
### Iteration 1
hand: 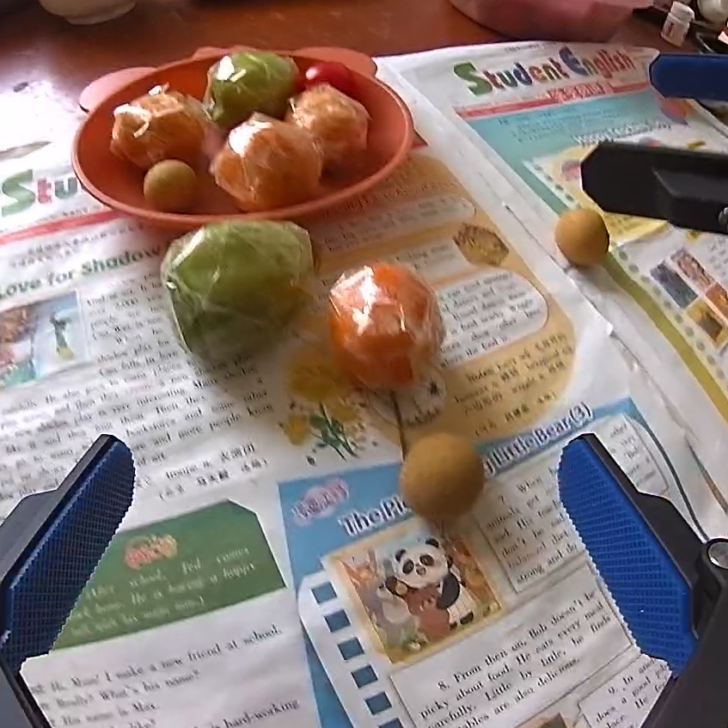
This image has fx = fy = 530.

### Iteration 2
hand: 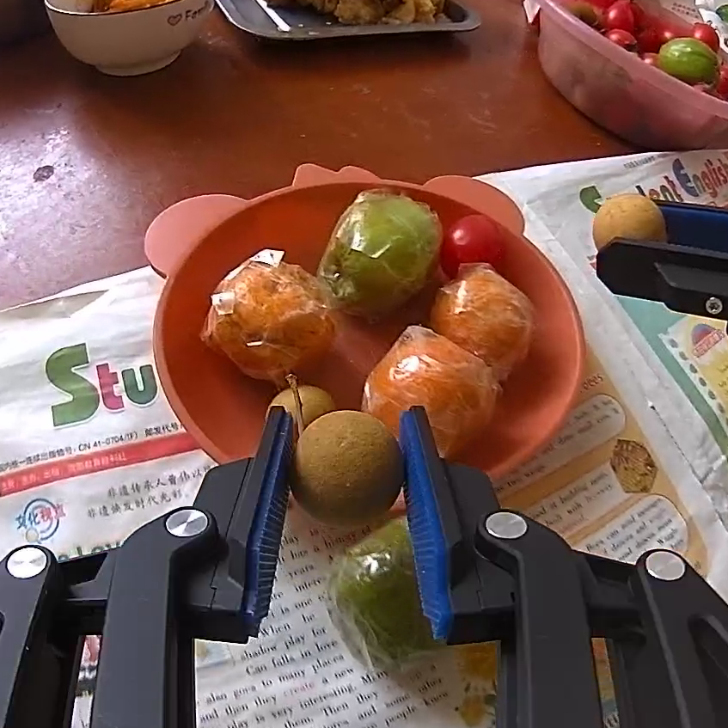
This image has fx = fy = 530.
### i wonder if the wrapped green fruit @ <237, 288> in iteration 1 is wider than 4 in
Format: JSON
{"value": false}

